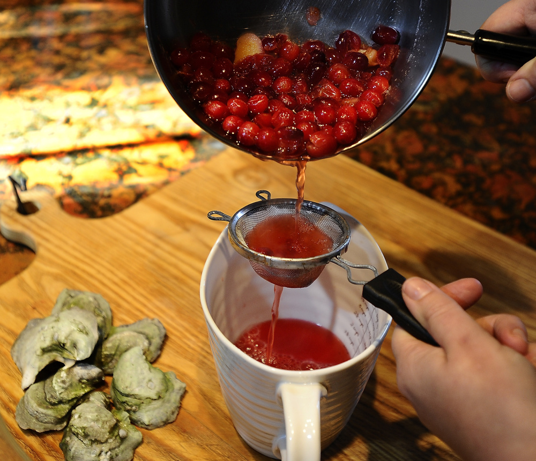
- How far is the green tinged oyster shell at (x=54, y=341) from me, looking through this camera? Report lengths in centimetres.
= 45.6
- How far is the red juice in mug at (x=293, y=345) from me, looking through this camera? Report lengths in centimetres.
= 48.7
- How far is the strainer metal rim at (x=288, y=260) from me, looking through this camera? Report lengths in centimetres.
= 41.9
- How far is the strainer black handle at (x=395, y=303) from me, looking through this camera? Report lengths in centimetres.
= 37.0
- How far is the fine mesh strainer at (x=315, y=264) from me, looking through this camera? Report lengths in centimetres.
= 42.7
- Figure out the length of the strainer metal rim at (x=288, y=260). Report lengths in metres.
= 0.070
